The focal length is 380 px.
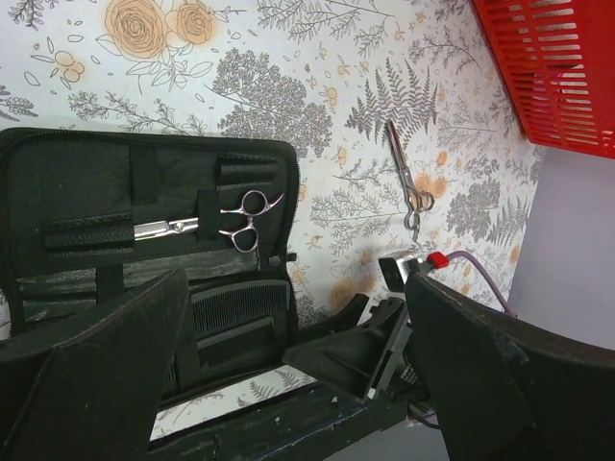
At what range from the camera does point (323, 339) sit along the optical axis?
0.338m

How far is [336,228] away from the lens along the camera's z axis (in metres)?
0.410

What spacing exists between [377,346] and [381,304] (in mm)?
41

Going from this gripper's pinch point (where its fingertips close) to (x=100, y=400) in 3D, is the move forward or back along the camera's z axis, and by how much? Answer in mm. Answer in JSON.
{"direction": "back", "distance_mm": 63}

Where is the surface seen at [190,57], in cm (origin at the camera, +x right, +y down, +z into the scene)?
(-8.0, -12.9, 27.4)

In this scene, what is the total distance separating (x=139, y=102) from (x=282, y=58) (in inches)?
5.00

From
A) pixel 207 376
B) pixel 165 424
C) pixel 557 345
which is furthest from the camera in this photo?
pixel 165 424

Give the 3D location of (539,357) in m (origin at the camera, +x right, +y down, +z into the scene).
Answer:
(0.044, 0.023, 0.069)

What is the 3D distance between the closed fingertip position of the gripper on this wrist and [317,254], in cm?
25.4

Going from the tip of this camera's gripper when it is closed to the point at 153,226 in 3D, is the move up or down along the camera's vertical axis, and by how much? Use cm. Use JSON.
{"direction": "up", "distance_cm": 2.4}

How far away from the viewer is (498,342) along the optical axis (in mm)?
82

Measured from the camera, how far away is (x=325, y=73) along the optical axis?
13.78 inches

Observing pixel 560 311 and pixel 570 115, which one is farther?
pixel 560 311

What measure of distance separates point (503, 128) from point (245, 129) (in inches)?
17.83

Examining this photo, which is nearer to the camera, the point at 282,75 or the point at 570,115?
the point at 282,75

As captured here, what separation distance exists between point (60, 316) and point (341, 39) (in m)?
0.328

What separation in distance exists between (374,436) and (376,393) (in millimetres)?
283

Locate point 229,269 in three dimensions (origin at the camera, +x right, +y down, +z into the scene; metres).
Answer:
(-0.061, 0.031, 0.327)

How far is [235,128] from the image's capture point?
12.17 inches

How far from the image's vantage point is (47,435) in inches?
2.75

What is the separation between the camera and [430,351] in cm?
12.5

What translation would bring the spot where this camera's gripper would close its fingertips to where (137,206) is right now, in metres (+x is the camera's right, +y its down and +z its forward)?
(-0.115, -0.038, 0.120)

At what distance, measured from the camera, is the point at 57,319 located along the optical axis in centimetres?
25.4

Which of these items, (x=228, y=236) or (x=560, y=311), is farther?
(x=560, y=311)

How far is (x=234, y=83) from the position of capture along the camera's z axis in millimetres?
299

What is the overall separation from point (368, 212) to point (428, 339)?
316 mm

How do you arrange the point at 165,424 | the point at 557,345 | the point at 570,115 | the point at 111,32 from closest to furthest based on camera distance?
the point at 557,345 < the point at 111,32 < the point at 165,424 < the point at 570,115
